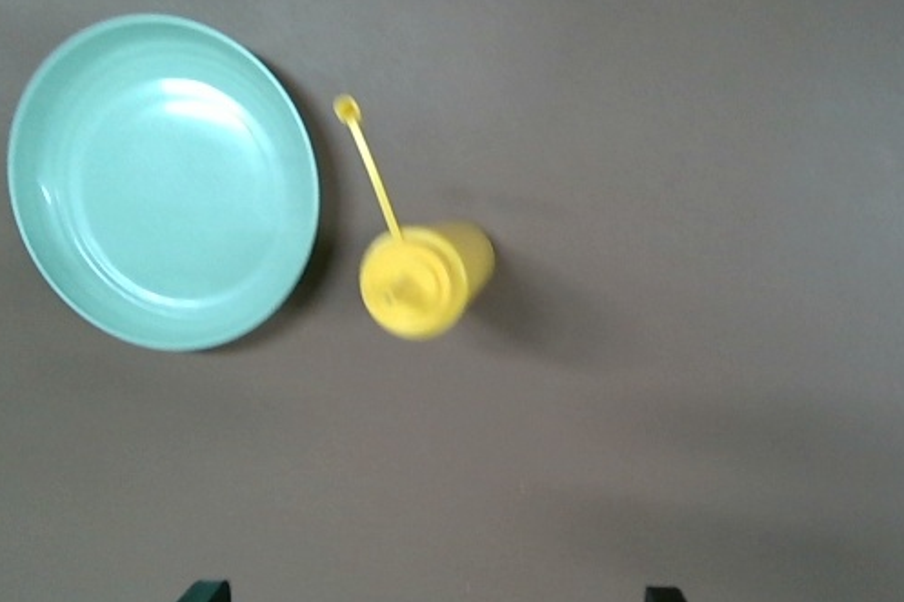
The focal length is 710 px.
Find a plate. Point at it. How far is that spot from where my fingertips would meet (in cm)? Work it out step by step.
Where the fingertips would meet: at (444, 601), depth ≈ 16.4 cm
Plate: at (164, 182), depth ≈ 44.6 cm
Ahead = object depth − fingertip depth = 44.6 − 16.4 = 28.2 cm
Right of the fingertips ≈ -19.7 cm
Down from the fingertips ≈ -16.3 cm
Straight-line distance = √(ahead² + right² + down²) = √(28.2² + (-19.7)² + (-16.3)²) = 38.1 cm
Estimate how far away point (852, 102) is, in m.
0.40
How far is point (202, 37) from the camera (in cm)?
41.0
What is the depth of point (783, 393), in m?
0.44
